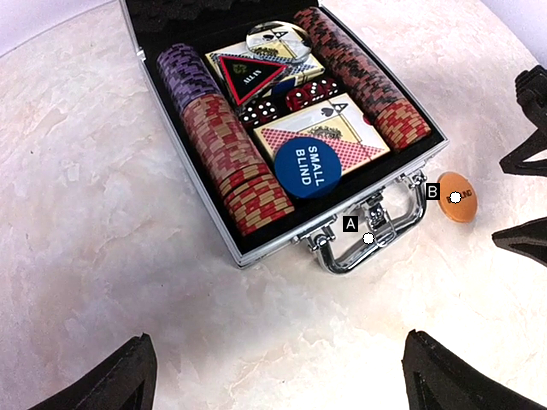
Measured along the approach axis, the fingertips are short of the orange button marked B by 16.2 centimetres.
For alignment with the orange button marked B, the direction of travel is right.
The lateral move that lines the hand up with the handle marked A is 7.2 centimetres right.
